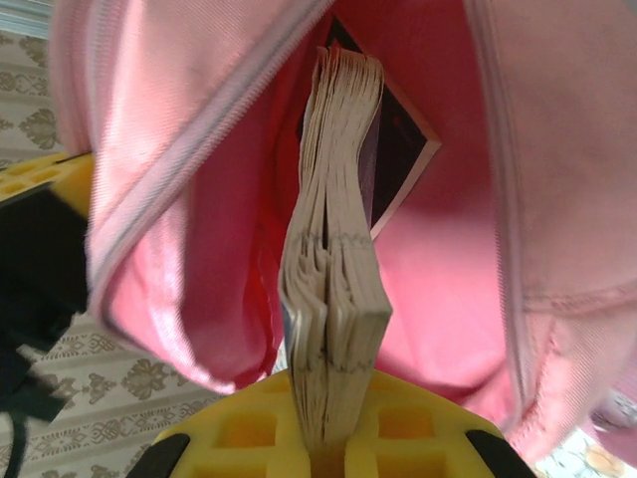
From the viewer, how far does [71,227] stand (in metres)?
0.158

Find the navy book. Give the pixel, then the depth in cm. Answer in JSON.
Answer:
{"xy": [333, 259], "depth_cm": 6.2}

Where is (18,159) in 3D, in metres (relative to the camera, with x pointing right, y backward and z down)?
(-0.476, -0.603, -0.124)

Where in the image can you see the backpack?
(557, 149)

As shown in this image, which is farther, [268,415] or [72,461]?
[72,461]

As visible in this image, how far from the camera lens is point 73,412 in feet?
1.962

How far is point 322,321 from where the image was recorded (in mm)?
57

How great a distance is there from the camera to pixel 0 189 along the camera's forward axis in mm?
150

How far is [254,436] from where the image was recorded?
71mm

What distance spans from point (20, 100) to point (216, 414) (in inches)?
29.88

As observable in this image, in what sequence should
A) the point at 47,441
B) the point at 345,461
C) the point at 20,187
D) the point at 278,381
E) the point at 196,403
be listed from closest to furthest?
the point at 345,461, the point at 278,381, the point at 20,187, the point at 47,441, the point at 196,403

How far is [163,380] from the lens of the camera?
0.671 m

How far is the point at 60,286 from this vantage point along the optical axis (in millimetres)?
157

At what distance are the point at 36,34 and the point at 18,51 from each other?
0.133 feet

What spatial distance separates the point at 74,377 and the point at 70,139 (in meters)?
0.573

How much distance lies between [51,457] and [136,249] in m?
0.649

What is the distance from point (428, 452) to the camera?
0.189 feet

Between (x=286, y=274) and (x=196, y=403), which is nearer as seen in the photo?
(x=286, y=274)

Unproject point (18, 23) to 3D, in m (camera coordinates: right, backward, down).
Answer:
(-0.485, -0.616, -0.344)
